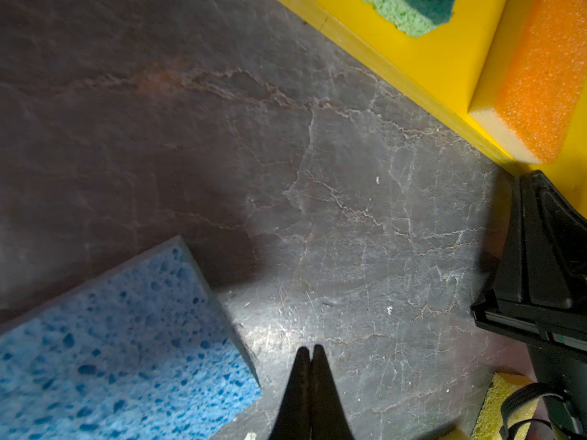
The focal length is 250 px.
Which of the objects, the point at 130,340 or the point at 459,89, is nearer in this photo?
the point at 130,340

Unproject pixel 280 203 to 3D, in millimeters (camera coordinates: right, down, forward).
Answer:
(-6, -7, 118)

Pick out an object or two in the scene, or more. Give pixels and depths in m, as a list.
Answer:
- blue sponge (106,343): 0.087 m

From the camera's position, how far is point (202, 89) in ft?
0.323

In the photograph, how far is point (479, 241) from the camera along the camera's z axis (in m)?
0.184

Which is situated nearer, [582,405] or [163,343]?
[163,343]

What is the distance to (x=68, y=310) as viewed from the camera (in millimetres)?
82

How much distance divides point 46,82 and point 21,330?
7.1 centimetres

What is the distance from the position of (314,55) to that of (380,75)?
0.038 metres

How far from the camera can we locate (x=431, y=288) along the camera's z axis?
0.558 ft

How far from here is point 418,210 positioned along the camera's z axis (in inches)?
6.01

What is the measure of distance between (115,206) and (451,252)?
0.197 meters

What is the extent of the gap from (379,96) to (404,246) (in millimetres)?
85

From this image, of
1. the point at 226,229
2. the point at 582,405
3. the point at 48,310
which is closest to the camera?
the point at 48,310

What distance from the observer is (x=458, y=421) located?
215mm

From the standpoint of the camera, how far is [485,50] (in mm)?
135

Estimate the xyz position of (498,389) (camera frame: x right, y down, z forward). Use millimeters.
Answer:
(194, 150, 222)

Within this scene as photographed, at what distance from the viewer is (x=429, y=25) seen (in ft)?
0.342
